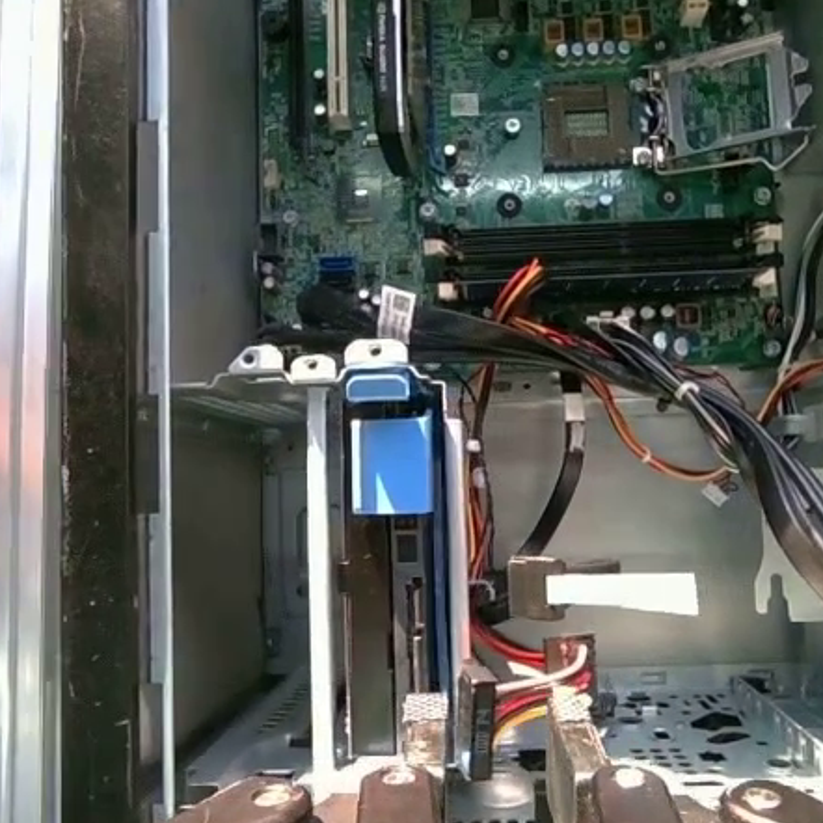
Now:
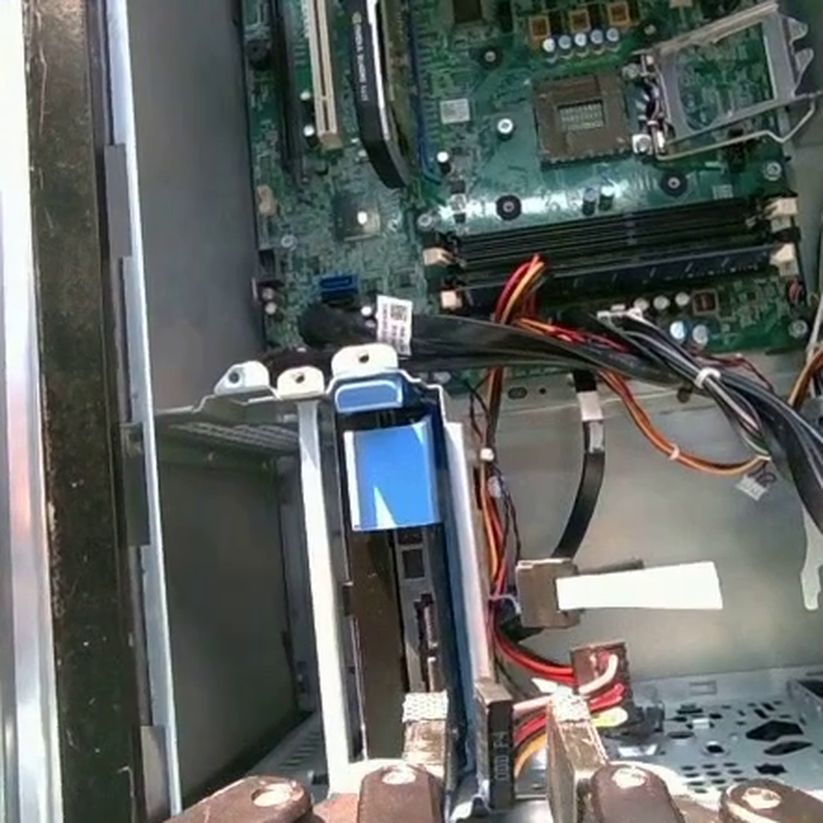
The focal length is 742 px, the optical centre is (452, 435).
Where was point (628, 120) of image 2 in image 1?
[631, 132]
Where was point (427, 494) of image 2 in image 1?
[425, 485]
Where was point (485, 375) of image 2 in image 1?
[477, 369]
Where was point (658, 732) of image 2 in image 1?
[609, 716]
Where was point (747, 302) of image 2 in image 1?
[727, 319]
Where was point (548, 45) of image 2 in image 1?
[561, 50]
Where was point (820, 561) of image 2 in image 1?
[773, 570]
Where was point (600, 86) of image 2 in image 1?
[607, 96]
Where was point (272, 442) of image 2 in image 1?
[269, 417]
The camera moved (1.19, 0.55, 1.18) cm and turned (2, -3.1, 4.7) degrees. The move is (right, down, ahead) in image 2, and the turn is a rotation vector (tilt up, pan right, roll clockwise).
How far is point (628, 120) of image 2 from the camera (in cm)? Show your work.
Same point in image 1: (631, 132)
Lens distortion: small
Without the rotation = (631, 132) rotated by (-2, 3.1, -4.7) degrees = (647, 143)
Shift in y = 143 − 120 = 23 px
Pixels from centre = 143 − 435 = -292 px
Depth = (focal length × move down − pixels from centre × move ahead) ÷ shift = (742 × 0.55 − (-292) × 1.18) ÷ 23 = (408.1 − (-344.56)) ÷ 23 = 752.66 ÷ 23 = 32.7 cm
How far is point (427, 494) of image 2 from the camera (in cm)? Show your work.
Same point in image 1: (425, 485)
Lens distortion: small
Without the rotation = (425, 485) rotated by (-2, 3.1, -4.7) degrees = (470, 511)
Shift in x = 470 − 427 = 43 px
Pixels from centre = 470 − 452 = 18 px
Depth = (focal length × move right − pixels from centre × move ahead) ÷ shift = (742 × 1.19 − 18 × 1.18) ÷ 43 = (882.98 − 21.24) ÷ 43 = 861.74 ÷ 43 = 20.0 cm
